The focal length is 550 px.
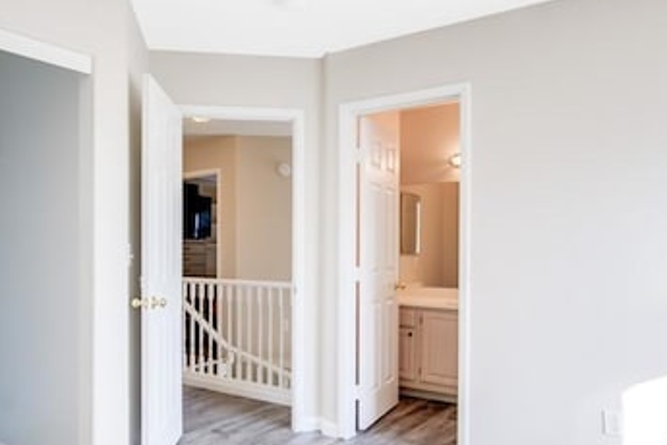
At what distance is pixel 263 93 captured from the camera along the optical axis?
3646 millimetres

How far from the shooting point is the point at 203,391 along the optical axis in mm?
4545

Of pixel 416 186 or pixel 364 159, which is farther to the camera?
pixel 416 186

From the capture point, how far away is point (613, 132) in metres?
2.78

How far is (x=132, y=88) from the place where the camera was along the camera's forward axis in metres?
2.92

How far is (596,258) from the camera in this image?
9.11ft

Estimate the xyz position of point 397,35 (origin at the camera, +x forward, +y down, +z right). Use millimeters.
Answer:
(3409, -1098, 369)

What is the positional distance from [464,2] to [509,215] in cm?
113

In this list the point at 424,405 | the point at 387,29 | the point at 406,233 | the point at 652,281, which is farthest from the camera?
the point at 406,233

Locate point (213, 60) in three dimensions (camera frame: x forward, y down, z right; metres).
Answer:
(3.56, -1.02, -0.78)

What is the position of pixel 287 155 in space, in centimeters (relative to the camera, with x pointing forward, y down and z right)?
(640, -75, -56)

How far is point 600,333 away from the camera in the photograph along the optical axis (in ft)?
9.01

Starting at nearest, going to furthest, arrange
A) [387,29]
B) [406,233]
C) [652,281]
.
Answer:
[652,281]
[387,29]
[406,233]

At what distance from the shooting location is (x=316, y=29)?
3.28m

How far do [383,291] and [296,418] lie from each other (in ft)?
3.62

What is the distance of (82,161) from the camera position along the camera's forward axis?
2503 millimetres

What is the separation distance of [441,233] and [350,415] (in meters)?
2.10

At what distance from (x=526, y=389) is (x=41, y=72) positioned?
3034 millimetres

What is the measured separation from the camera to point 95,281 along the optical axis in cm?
244

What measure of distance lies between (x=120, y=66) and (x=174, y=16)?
0.56 metres

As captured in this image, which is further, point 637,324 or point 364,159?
point 364,159

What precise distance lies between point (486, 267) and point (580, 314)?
53 cm
